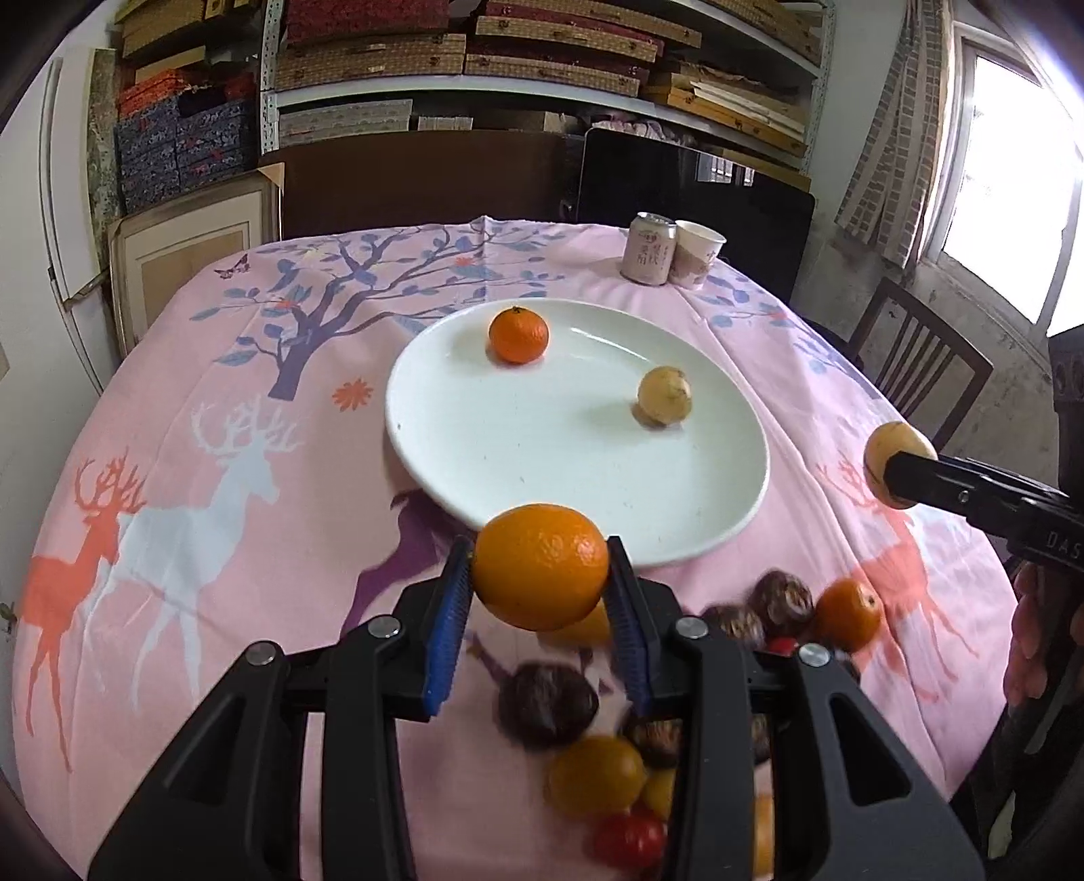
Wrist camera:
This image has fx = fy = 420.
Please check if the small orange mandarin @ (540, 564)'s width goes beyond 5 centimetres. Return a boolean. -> false
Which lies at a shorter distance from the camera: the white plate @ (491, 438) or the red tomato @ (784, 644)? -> the red tomato
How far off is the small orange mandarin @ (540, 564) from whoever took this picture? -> about 97 millimetres
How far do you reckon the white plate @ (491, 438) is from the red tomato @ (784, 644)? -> about 209 millimetres
